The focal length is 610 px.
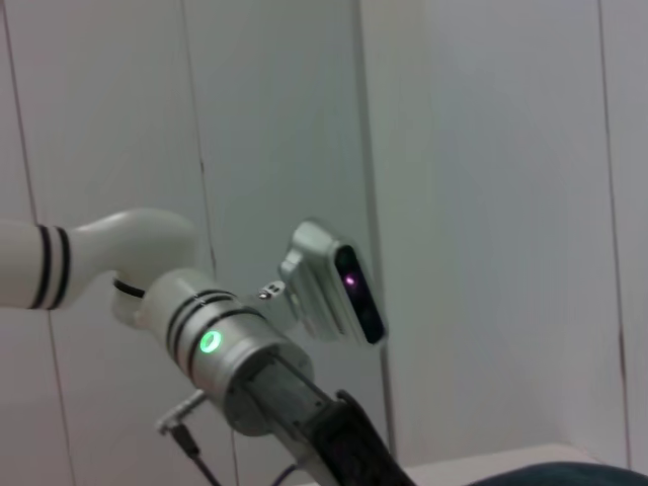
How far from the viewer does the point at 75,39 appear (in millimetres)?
1229

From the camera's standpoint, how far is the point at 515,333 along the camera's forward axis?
2.620ft

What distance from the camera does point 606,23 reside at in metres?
0.576

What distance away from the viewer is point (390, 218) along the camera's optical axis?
1.190 m

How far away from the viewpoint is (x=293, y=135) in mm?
1294

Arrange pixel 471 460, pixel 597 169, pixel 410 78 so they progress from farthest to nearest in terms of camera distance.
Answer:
pixel 410 78, pixel 471 460, pixel 597 169

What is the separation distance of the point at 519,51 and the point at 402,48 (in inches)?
13.79

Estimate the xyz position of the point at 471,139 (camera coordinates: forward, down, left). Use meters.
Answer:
(0.839, -0.145, -0.192)

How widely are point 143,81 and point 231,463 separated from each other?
85.7cm

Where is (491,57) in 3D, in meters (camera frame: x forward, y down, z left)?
(0.769, -0.234, -0.200)

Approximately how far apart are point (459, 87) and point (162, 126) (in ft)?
2.199

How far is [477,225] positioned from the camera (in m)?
0.853

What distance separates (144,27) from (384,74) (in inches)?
19.62

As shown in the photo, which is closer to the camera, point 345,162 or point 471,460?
point 471,460

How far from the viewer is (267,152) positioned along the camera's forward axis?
129.6 cm

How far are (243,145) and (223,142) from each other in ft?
0.138

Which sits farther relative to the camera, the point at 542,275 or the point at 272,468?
the point at 272,468

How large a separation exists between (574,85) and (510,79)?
115mm

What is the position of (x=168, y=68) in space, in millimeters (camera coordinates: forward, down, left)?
(1254, -360, 329)

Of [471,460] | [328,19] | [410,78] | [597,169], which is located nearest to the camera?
[597,169]

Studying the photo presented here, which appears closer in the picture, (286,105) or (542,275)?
(542,275)

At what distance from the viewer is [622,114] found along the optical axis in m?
0.572

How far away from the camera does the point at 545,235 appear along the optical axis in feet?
2.324
